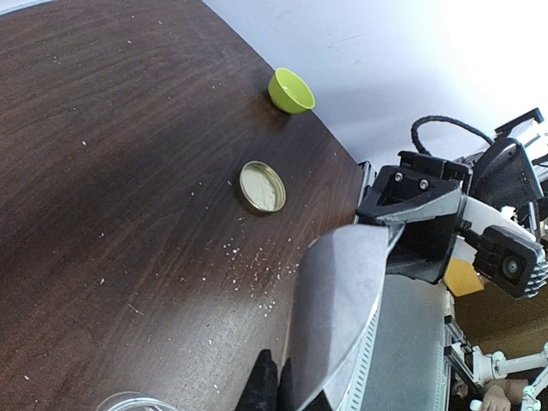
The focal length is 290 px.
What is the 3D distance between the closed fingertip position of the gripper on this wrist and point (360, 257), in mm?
46

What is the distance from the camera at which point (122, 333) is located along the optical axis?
23.0cm

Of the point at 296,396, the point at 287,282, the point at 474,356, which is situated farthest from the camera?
the point at 474,356

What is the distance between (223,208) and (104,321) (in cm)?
21.2

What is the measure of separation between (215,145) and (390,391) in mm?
542

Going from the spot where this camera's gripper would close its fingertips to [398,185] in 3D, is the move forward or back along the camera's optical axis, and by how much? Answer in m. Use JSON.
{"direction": "forward", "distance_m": 0.106}

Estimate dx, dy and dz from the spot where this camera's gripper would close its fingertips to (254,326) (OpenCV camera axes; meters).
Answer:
(-0.034, 0.086, 0.243)

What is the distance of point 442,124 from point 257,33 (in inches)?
21.39

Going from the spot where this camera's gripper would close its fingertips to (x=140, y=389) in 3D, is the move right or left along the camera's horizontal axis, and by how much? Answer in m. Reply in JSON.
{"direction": "left", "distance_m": 0.135}

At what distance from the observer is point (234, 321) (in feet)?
1.053

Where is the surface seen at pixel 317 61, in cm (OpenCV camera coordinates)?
(9.1, -39.0, 66.4)

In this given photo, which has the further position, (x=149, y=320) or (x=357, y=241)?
(x=149, y=320)

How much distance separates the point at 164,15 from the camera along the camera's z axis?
462 millimetres

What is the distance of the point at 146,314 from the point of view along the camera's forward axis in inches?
10.06

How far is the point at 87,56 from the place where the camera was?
12.18 inches

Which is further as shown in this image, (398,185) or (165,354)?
(165,354)

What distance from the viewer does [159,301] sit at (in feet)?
0.888

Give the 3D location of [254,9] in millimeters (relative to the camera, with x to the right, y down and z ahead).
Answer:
(-70, -529, 619)

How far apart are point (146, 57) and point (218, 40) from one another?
22.2cm

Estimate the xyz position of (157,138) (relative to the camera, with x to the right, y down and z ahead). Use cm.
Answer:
(-16.5, -10.0, 35.0)

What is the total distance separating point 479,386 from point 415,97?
0.998 metres

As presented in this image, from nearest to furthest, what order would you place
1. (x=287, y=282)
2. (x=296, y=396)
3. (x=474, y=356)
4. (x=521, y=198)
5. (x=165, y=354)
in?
(x=296, y=396) → (x=521, y=198) → (x=165, y=354) → (x=287, y=282) → (x=474, y=356)

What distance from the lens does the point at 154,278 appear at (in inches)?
10.95

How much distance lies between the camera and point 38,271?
19.5 cm

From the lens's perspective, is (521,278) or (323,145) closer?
(521,278)

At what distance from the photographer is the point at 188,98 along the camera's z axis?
42.0 centimetres

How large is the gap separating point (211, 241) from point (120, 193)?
12.6 centimetres
